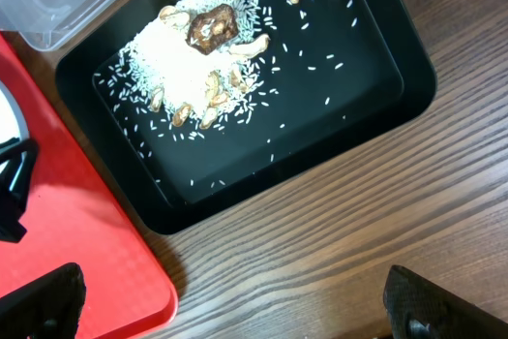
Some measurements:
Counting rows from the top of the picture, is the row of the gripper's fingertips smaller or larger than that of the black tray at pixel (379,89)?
larger
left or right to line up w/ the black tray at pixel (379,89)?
right
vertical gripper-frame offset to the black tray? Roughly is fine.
20 millimeters up
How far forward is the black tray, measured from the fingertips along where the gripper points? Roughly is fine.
190 millimeters
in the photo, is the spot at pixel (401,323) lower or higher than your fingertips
lower
